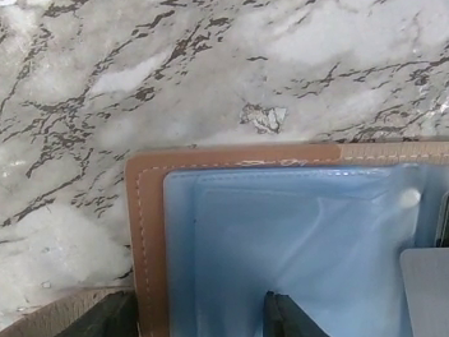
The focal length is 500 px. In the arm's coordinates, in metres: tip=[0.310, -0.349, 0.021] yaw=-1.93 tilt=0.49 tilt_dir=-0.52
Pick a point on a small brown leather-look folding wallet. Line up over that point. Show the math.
Small brown leather-look folding wallet: at (147, 169)
Spot straight below the gripper: (198, 302)
Offset right in the image ~ -0.013 m
Offset up in the image ~ 0.041 m
Image right, in the arm's axes = (cos(yaw), sin(yaw)) = (cos(-1.93), sin(-1.93)) = (-0.352, -0.936)
Image up, in the arm's axes = (-sin(yaw), cos(yaw)) = (0.936, -0.352)
Move = offset right * image right + offset up * image up = -0.013 * (-0.352, -0.936) + 0.041 * (0.936, -0.352) = (0.043, -0.002) m
Goal = tip + move = (0.310, -0.349) + (0.043, -0.002) = (0.353, -0.351) m
Length of the move = sqrt(0.043**2 + (-0.002)**2) = 0.043 m
Lined up already (within 0.02 m)? 0.043 >= 0.02, so no
